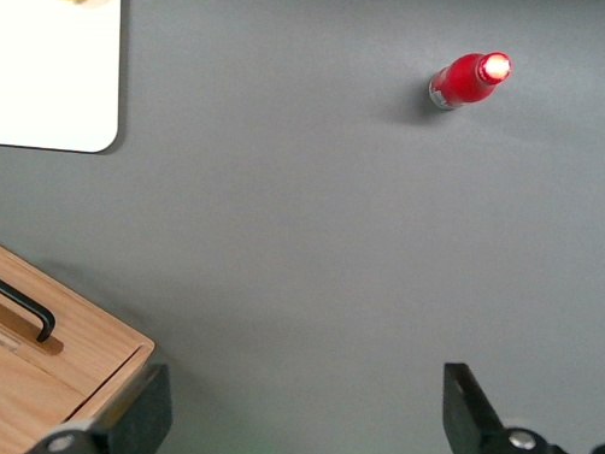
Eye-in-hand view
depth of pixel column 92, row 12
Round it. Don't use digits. Fifty-eight centimetres
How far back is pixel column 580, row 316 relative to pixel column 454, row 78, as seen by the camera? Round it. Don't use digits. Fifteen centimetres
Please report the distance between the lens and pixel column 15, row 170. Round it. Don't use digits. Sixty-three centimetres
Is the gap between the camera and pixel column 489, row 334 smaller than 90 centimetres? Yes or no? Yes
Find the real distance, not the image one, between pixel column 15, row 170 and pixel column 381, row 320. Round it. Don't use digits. Fifty-three centimetres
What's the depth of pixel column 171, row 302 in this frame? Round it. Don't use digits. Sixty-five centimetres
